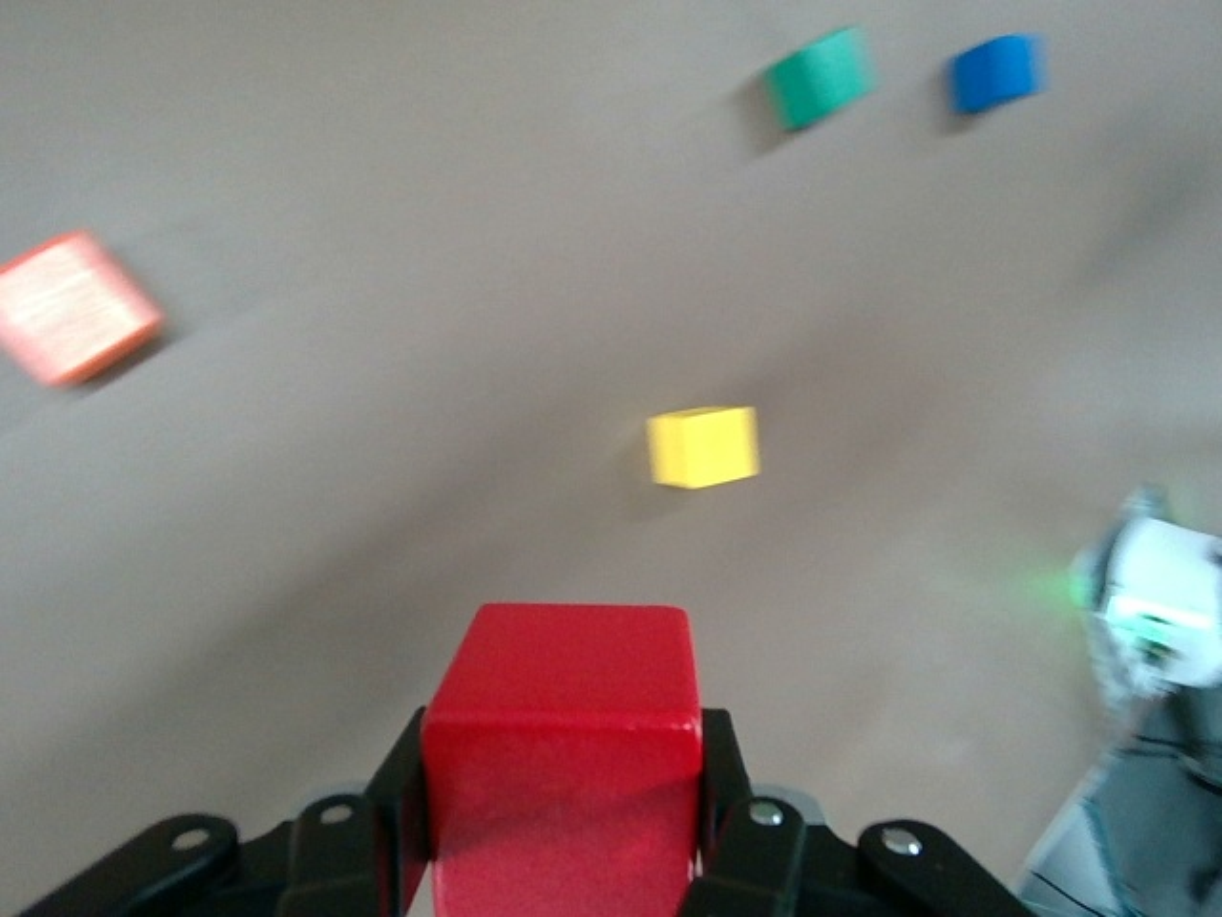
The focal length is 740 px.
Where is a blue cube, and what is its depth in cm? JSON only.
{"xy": [999, 71], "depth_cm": 65.3}
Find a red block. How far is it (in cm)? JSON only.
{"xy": [562, 717], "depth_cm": 13.2}
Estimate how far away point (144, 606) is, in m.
0.391
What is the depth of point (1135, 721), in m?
0.966
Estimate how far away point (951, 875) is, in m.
0.099
